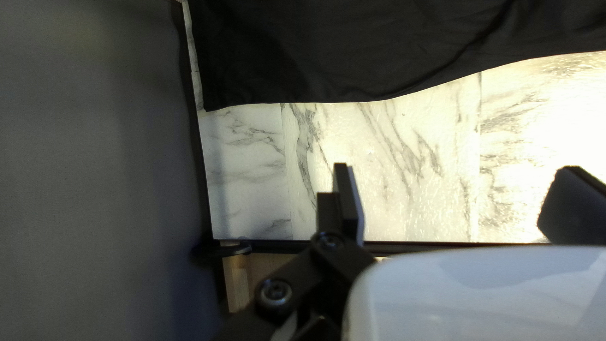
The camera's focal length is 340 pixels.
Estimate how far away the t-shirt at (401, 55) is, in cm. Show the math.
Physical size: about 53.9 cm
Edge pixels: (198, 55), (555, 55)
Size in the image = 555 - 198 = 357 px
Depth = focal length * physical size / size in the image = 340 * 53.9 / 357 = 51.3 cm
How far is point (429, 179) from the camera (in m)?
0.540
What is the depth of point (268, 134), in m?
0.585
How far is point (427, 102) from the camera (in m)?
0.517
